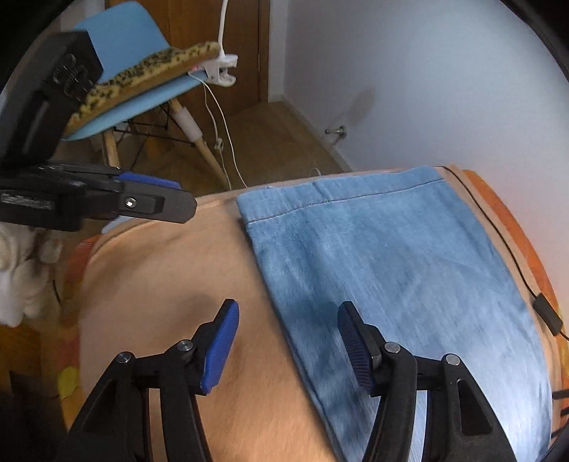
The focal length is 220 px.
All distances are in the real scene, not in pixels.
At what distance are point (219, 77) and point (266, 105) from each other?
87.4cm

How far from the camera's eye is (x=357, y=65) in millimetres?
451

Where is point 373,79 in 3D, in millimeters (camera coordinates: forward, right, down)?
(423, 230, -434)

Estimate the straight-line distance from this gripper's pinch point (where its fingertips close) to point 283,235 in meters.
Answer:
0.052

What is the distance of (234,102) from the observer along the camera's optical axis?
1003 mm

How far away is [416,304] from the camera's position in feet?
0.428

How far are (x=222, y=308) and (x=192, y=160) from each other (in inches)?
32.50

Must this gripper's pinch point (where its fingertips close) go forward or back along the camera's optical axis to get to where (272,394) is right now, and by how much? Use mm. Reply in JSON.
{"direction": "back", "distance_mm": 32}

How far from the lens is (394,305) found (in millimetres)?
130

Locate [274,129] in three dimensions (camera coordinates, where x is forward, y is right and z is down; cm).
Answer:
(91.1, -5.2, -52.2)

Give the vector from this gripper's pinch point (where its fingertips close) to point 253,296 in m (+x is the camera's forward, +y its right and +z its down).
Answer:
(0.005, -0.022, -0.003)

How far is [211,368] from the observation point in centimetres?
7.0

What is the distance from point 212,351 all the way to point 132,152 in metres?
1.170

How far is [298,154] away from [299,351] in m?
0.805

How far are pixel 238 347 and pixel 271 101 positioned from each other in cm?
137.9

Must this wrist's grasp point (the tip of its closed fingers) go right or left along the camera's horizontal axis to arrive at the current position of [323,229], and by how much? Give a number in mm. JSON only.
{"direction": "right", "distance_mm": 27}

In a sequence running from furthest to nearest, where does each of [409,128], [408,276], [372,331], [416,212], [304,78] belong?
[304,78] > [409,128] > [416,212] > [408,276] > [372,331]

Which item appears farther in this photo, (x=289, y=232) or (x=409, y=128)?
(x=409, y=128)

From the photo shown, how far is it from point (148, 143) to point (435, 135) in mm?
987

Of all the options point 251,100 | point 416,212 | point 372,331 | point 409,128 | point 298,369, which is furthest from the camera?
point 251,100

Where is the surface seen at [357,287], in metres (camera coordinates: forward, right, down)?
(0.137, 0.047, 0.029)

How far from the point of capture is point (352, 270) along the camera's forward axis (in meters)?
0.144

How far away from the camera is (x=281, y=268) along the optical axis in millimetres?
144

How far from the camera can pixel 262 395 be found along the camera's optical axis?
0.318 feet

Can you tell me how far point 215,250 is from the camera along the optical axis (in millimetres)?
153

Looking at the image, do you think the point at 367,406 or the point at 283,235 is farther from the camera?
the point at 283,235

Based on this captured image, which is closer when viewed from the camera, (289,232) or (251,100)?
(289,232)
